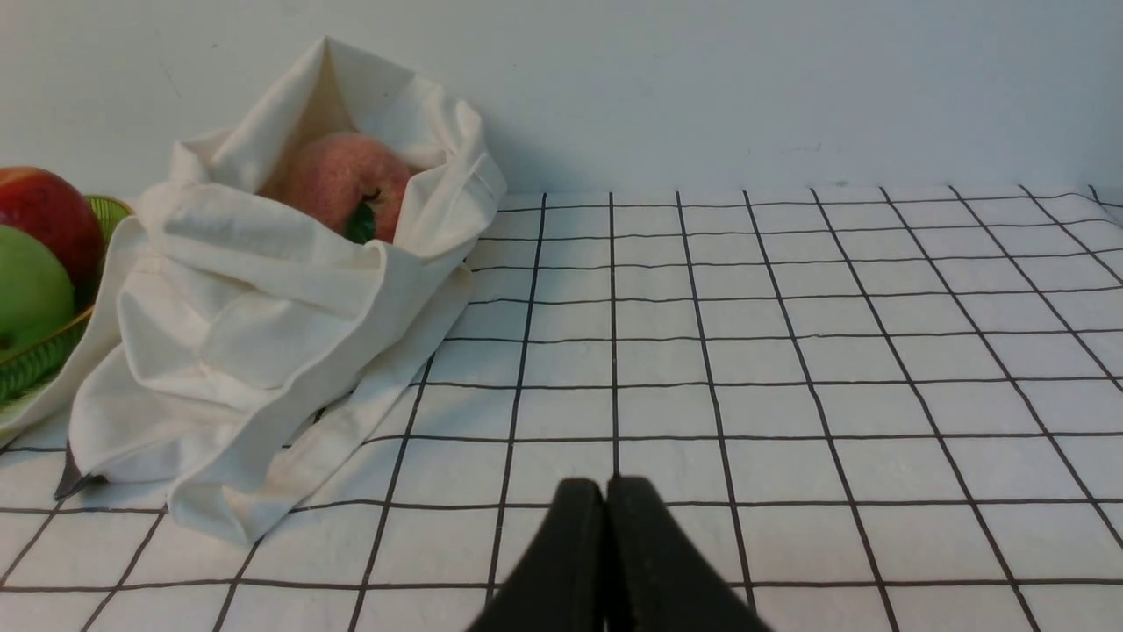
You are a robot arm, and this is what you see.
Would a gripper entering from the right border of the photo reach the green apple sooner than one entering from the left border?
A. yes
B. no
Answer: B. no
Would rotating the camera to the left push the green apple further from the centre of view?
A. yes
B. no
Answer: B. no
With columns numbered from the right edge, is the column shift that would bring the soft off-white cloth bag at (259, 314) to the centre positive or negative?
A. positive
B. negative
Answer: B. negative
